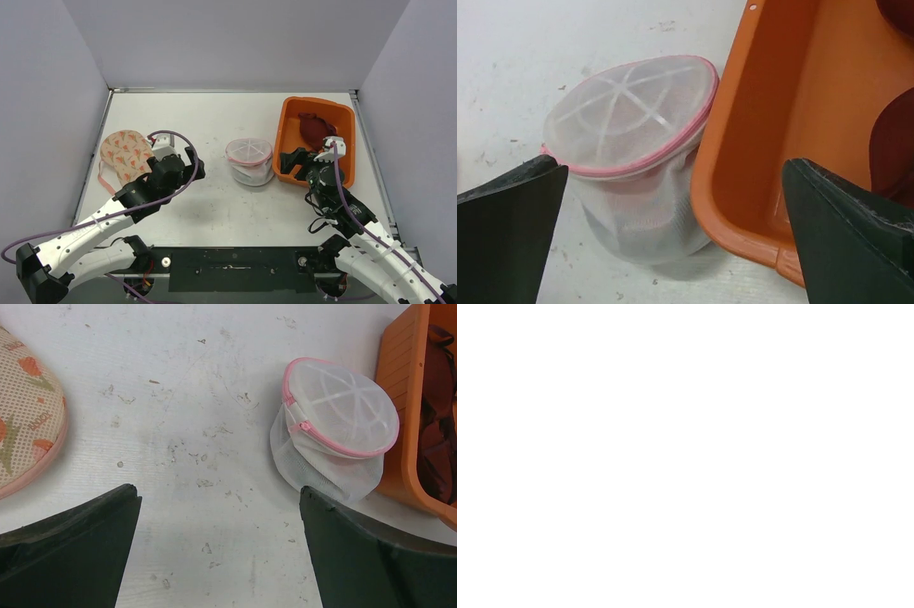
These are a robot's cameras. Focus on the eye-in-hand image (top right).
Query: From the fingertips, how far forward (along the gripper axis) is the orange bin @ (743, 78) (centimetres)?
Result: 13.7
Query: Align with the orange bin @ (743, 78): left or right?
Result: right
